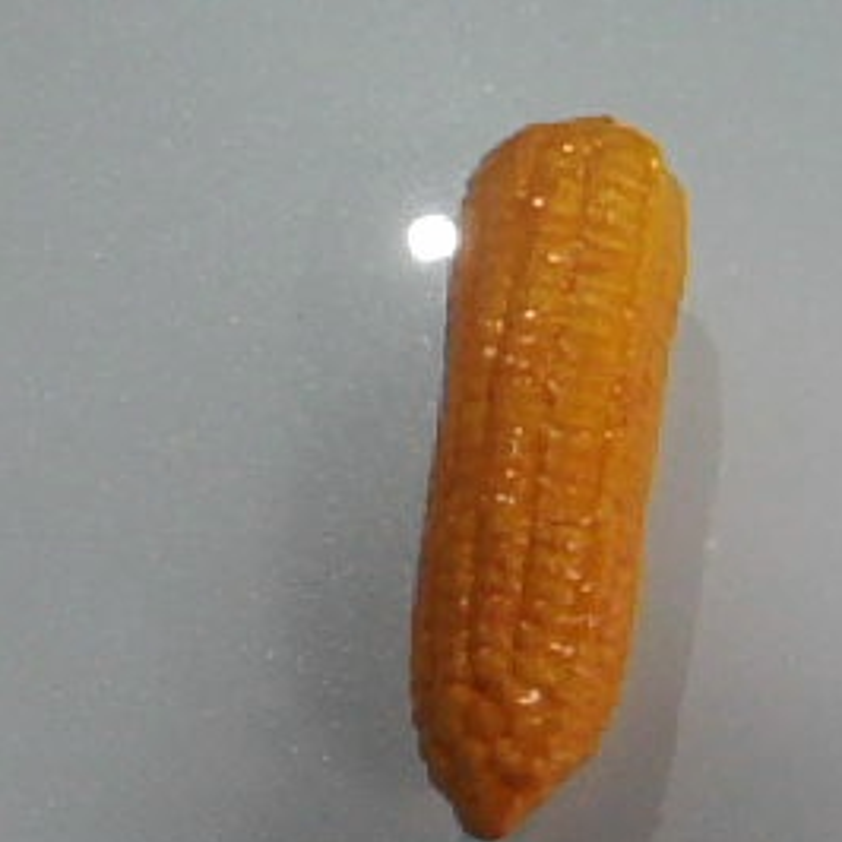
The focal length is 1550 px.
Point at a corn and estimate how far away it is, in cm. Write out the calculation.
Pixel: (571, 257)
Endpoints: (485, 838), (591, 117)
Size in pixels = sqrt((591 - 485)^2 + (838 - 117)^2) = 729 px
Physical size ≈ 13.4 cm
Distance from the camera = focal length * physical size / size in pixels = 1550 * 13.4 / 729 = 28.5 cm
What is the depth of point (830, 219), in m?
0.332
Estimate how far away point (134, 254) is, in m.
0.333
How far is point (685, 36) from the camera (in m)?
0.349
